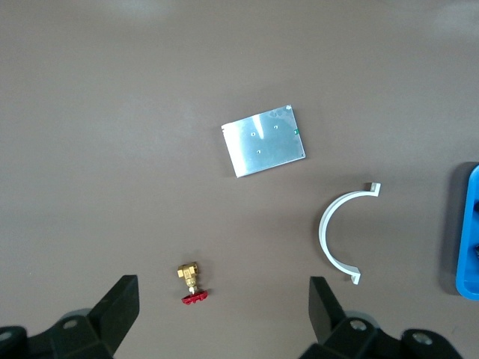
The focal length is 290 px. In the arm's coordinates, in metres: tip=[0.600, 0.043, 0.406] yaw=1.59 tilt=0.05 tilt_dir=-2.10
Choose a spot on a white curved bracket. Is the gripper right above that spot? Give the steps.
White curved bracket: pixel (323, 230)
Spot straight below the gripper: (245, 201)
Error right in the image ≈ 0.148 m
Error up in the image ≈ -0.056 m
Image right, in the arm's axes = (cos(yaw), sin(yaw)) = (cos(1.59), sin(1.59)) = (-0.019, 1.000)
Image up, in the arm's axes = (-sin(yaw), cos(yaw)) = (-1.000, -0.019)
Move = error right * image right + error up * image up = 0.148 * (-0.019, 1.000) + (-0.056) * (-1.000, -0.019) = (0.053, 0.149) m
New position = tip + move = (0.600, 0.043) + (0.053, 0.149) = (0.653, 0.192) m
Length of the move = sqrt(0.053^2 + 0.149^2) = 0.158 m
Lined up (within 0.02 m)? 0.158 >= 0.02, so no
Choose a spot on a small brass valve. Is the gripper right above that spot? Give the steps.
Small brass valve: pixel (190, 275)
Spot straight below the gripper: (245, 201)
Error right in the image ≈ -0.111 m
Error up in the image ≈ -0.144 m
Image right, in the arm's axes = (cos(yaw), sin(yaw)) = (cos(1.59), sin(1.59)) = (-0.019, 1.000)
Image up, in the arm's axes = (-sin(yaw), cos(yaw)) = (-1.000, -0.019)
Move = error right * image right + error up * image up = -0.111 * (-0.019, 1.000) + (-0.144) * (-1.000, -0.019) = (0.146, -0.108) m
New position = tip + move = (0.600, 0.043) + (0.146, -0.108) = (0.746, -0.065) m
Length of the move = sqrt(0.146^2 + (-0.108)^2) = 0.182 m
Lined up (within 0.02 m)? 0.182 >= 0.02, so no
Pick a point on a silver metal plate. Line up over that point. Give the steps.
Silver metal plate: pixel (263, 139)
Spot straight below the gripper: (245, 201)
Error right in the image ≈ 0.036 m
Error up in the image ≈ 0.116 m
Image right, in the arm's axes = (cos(yaw), sin(yaw)) = (cos(1.59), sin(1.59)) = (-0.019, 1.000)
Image up, in the arm's axes = (-sin(yaw), cos(yaw)) = (-1.000, -0.019)
Move = error right * image right + error up * image up = 0.036 * (-0.019, 1.000) + 0.116 * (-1.000, -0.019) = (-0.117, 0.034) m
New position = tip + move = (0.600, 0.043) + (-0.117, 0.034) = (0.483, 0.077) m
Length of the move = sqrt((-0.117)^2 + 0.034^2) = 0.122 m
Lined up to begin with (within 0.02 m)? 0.122 >= 0.02, so no
